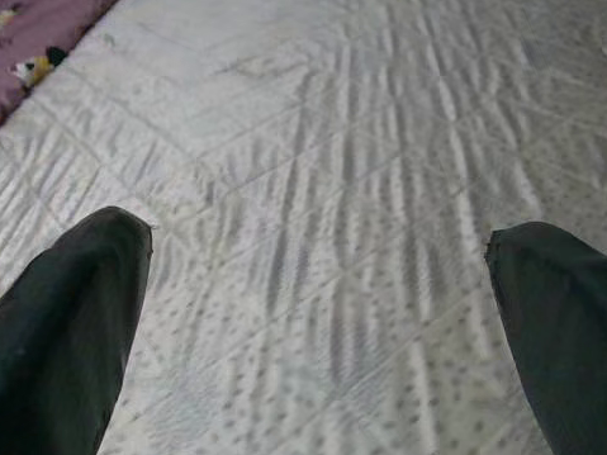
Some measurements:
Question: Quick sanity check: point x=19, y=323 more than 10 cm out from the camera?
Answer: no

Question: Can you tell how far point x=47, y=28 is from the camera?
Answer: 104.4 cm.

Question: Along the viewing direction, how far away is point x=581, y=41?
Answer: It's 82.0 cm away.

Question: From the camera's point of view, which is nearer: point x=159, y=118 or point x=421, y=345?
Answer: Point x=421, y=345, I think.

Question: Would you say point x=583, y=434 lies more than 5.4 cm from where the camera is?
Answer: yes

Question: How far is point x=104, y=279 from me, looking through this camera?
Answer: Approximately 7.6 cm.

Question: Can you measure point x=581, y=41 to point x=159, y=118?
Answer: Roughly 67.4 cm in a straight line.

Question: If you stretched a string from point x=421, y=345 straight to point x=583, y=434, how long would it be?
Answer: It comes to 40.9 cm.

